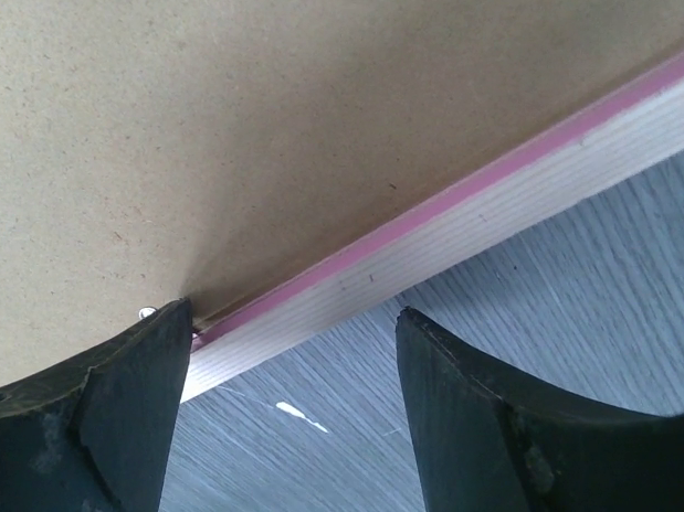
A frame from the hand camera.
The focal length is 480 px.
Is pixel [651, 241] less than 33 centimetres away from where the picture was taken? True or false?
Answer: true
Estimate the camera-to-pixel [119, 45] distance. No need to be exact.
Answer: 11 centimetres
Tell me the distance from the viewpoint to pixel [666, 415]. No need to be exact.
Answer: 19 centimetres
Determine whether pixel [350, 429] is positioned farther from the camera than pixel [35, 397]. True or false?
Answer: true
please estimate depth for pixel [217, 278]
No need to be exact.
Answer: 15 centimetres
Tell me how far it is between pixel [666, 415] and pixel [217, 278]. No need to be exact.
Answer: 17 centimetres
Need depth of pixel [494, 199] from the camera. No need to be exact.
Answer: 12 centimetres
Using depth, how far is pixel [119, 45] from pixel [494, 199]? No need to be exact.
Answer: 10 centimetres
